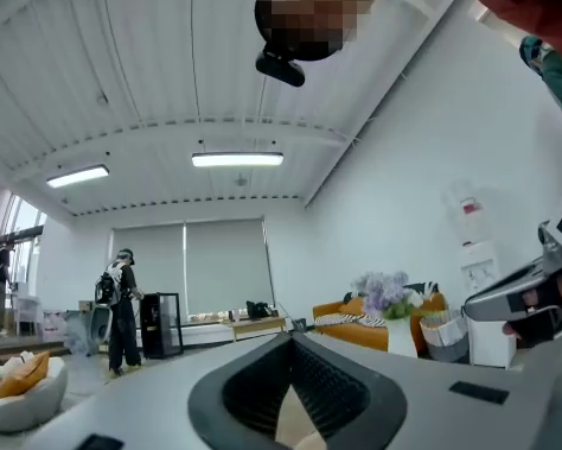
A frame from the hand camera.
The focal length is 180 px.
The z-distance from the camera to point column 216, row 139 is 222 centimetres.
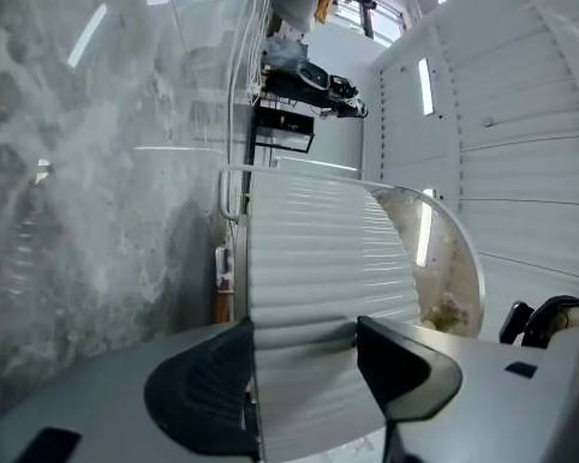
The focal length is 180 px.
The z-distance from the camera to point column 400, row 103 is 283 centimetres.
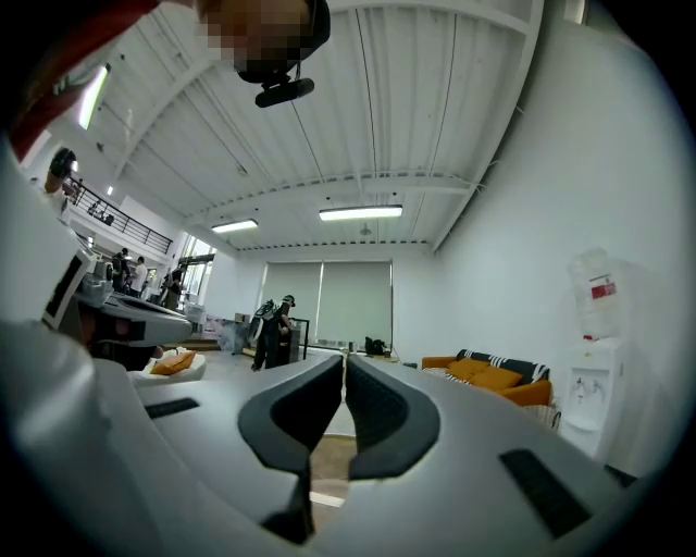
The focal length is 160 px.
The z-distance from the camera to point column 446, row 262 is 296 centimetres.
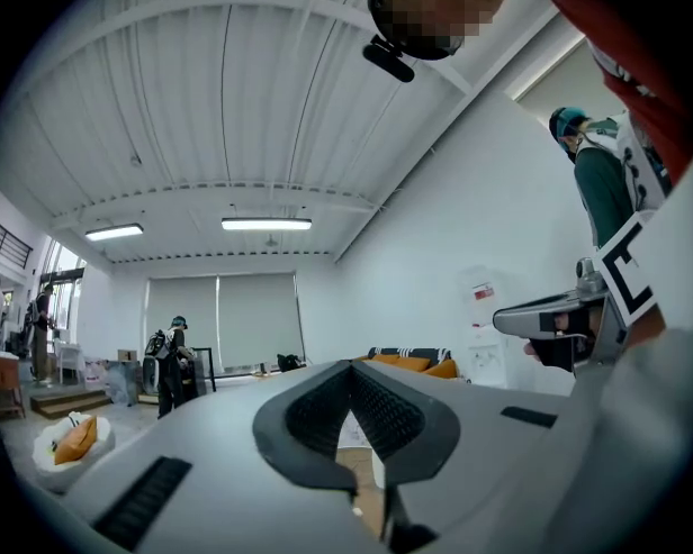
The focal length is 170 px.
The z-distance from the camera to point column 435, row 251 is 174 centimetres.
